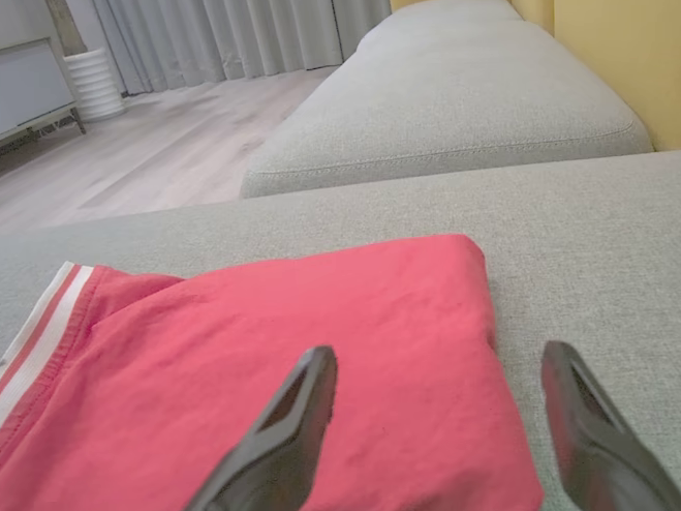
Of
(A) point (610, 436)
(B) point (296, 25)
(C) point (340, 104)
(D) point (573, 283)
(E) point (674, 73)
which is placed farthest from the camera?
(B) point (296, 25)

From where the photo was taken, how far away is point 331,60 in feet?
12.541

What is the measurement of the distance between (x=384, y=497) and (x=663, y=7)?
0.719 meters

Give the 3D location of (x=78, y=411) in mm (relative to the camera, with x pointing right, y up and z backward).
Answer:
(-104, -63, -216)

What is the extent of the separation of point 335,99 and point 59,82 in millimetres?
2668

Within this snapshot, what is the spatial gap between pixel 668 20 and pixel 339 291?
2.050ft

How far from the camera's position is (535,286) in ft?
0.843

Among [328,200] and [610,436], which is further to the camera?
[328,200]

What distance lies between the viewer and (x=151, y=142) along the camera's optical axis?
263.0 centimetres

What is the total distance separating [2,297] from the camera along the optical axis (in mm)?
395

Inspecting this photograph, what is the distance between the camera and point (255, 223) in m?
0.416

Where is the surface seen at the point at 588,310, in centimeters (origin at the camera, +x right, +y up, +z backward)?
(12.0, -2.6, -23.2)

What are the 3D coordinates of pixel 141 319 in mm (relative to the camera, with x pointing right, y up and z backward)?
(-90, -30, -250)

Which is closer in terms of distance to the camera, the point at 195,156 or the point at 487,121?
the point at 487,121

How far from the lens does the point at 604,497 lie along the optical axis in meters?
0.067

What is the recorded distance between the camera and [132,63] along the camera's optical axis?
4.085m

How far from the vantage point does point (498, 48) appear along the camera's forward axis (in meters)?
1.026

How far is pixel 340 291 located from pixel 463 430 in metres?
0.094

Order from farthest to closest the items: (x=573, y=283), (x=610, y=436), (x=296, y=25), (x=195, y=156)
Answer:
(x=296, y=25) → (x=195, y=156) → (x=573, y=283) → (x=610, y=436)

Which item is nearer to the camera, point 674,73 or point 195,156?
point 674,73

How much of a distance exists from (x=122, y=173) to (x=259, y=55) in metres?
1.996

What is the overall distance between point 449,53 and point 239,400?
98.9 cm

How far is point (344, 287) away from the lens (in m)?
0.237
